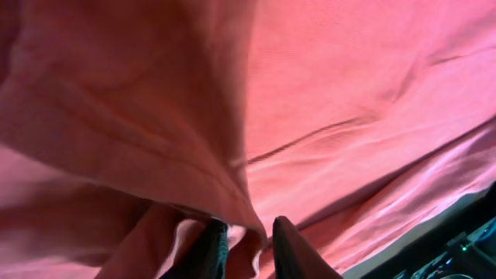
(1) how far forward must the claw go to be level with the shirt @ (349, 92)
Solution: 6.2 centimeters forward.
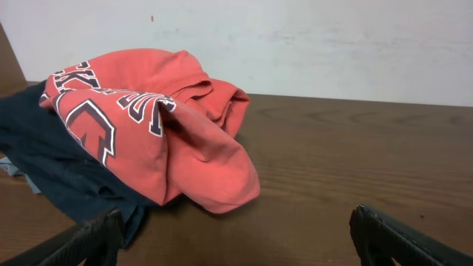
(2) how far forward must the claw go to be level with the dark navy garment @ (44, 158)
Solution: 15.6 centimeters forward.
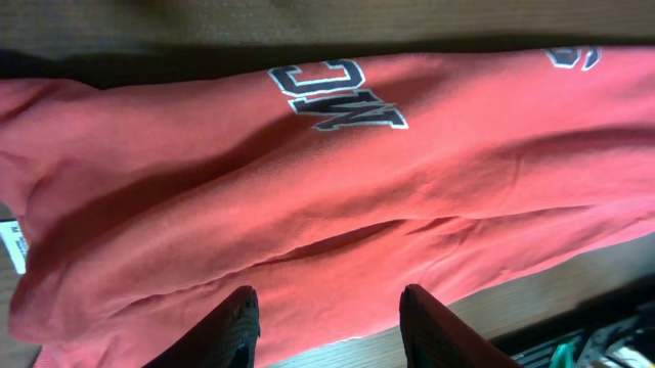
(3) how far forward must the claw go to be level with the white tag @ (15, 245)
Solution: 6.3 centimeters forward.
